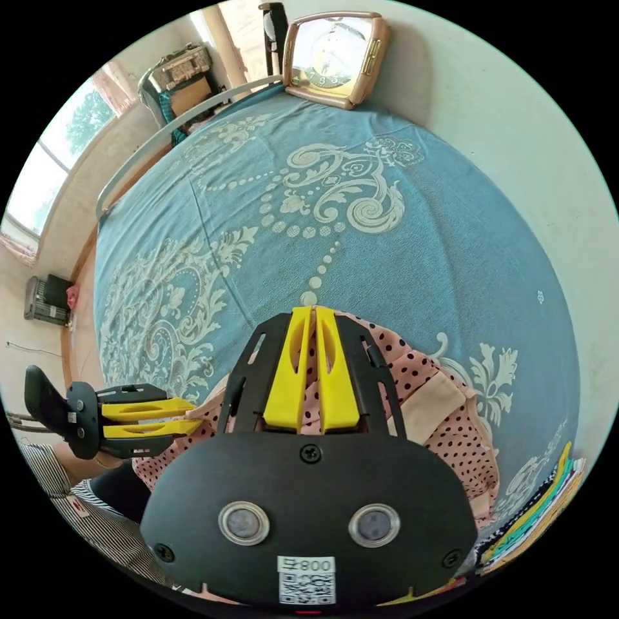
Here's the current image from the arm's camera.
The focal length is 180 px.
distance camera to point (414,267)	22.7 cm
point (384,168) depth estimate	25.4 cm
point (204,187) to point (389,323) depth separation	9.8 cm
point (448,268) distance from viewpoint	21.7 cm
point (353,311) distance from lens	23.2 cm
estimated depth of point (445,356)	20.3 cm
